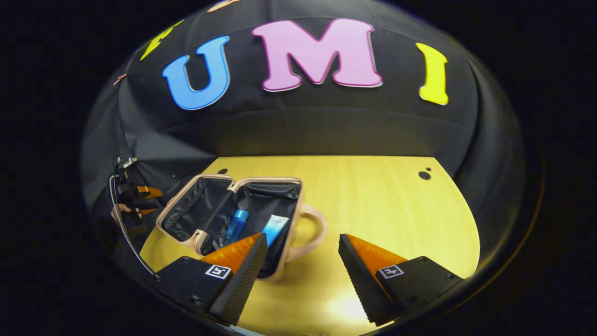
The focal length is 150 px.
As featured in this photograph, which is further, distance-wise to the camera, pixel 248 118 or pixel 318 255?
pixel 248 118

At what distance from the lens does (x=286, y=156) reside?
0.689m

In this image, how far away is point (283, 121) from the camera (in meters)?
0.505

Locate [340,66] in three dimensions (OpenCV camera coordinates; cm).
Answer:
(11.7, -34.3, 31.8)

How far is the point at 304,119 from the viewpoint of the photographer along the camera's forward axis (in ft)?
1.610

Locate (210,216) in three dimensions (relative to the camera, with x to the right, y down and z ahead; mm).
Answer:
(-241, 138, 334)

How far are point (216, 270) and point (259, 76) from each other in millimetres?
504

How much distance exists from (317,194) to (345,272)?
0.939ft

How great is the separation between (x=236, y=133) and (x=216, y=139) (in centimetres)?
12.6

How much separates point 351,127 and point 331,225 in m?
0.381

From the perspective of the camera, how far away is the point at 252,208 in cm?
43.5

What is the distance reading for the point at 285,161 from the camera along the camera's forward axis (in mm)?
661

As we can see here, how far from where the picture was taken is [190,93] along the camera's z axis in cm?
35.8

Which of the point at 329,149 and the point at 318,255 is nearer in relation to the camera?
the point at 318,255

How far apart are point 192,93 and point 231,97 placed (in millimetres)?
166

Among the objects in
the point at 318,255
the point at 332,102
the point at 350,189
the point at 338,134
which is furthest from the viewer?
the point at 338,134

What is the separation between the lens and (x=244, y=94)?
1.344ft

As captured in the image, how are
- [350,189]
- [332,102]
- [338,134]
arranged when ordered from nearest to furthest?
[332,102] → [350,189] → [338,134]

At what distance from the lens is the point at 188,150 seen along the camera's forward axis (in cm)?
62.5

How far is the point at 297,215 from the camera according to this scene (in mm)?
339

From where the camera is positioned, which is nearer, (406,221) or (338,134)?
(406,221)

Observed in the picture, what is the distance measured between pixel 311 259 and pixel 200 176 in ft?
1.777

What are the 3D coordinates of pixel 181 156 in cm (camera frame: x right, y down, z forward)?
(-64.2, -9.7, 61.9)
